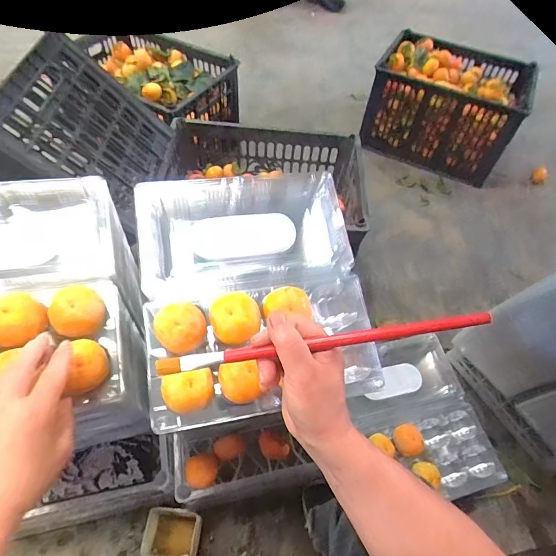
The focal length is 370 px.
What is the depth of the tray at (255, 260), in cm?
45.0
